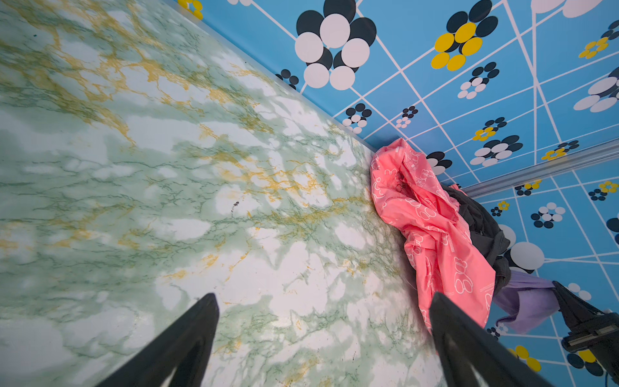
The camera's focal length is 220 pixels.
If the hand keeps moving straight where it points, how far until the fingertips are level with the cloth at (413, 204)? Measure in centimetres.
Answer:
34.2 cm
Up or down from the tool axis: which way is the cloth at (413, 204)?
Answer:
down
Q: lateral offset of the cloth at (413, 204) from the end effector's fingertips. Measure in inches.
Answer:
8.2 in to the right
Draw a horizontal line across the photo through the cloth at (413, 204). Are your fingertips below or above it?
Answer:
below
